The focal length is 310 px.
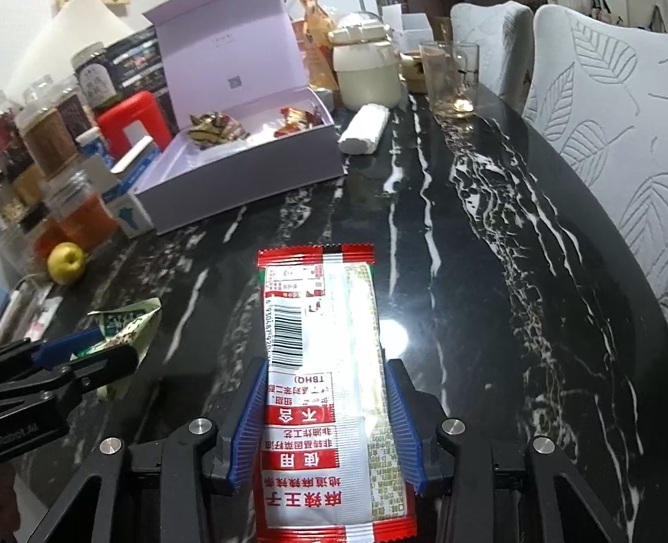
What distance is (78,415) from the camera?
0.168 m

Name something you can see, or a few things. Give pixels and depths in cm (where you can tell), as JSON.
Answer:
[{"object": "glass", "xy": [450, 83]}, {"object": "green packet", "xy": [130, 322], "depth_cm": 15.9}, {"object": "white pot", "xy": [367, 67], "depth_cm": 37.8}, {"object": "white roll", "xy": [364, 128], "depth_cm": 34.9}]

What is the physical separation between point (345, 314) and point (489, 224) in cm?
15.9

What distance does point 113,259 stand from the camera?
1.022ft

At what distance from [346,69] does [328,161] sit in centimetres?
20.7

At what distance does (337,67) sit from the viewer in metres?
0.399

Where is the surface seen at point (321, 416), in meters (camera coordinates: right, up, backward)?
(-0.004, -0.052, -0.105)

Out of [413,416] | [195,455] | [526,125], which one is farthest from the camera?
[526,125]

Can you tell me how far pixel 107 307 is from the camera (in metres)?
0.252

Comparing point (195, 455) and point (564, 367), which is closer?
point (195, 455)

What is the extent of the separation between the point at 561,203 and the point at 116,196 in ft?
1.515

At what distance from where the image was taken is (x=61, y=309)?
0.887 feet

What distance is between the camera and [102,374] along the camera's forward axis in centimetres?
12.3

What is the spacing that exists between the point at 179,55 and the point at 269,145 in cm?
32.6

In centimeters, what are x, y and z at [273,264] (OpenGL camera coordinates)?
(-2.9, 0.3, -14.9)

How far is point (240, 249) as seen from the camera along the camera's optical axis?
10.43 inches

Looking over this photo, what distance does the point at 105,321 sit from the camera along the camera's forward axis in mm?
158

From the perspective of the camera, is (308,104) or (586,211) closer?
(586,211)
